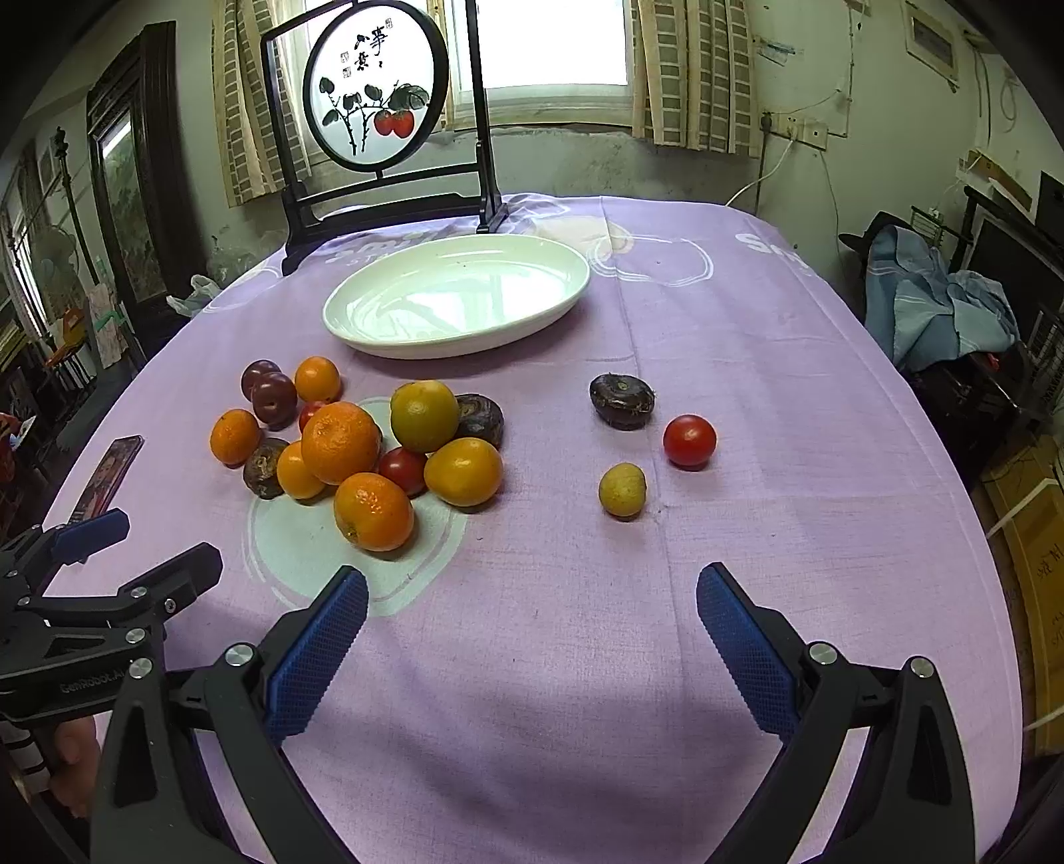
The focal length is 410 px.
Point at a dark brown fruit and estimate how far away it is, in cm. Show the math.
Location: (622, 400)
Opposite edges: (590, 399), (654, 406)
Size in the image = sqrt((654 - 590)^2 + (406 - 399)^2) = 64 px
True size: about 4.0 cm
Depth = focal length * true size / size in the image = 410 * 4.0 / 64 = 25.6 cm
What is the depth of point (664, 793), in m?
0.12
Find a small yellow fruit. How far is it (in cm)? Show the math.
Location: (622, 489)
Opposite edges: (622, 462), (622, 521)
Size in the image = 521 - 462 = 59 px
True size: about 3.0 cm
Depth = focal length * true size / size in the image = 410 * 3.0 / 59 = 20.8 cm
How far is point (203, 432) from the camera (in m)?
0.28
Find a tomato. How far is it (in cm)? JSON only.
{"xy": [689, 440], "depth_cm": 21.6}
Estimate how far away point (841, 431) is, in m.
0.23
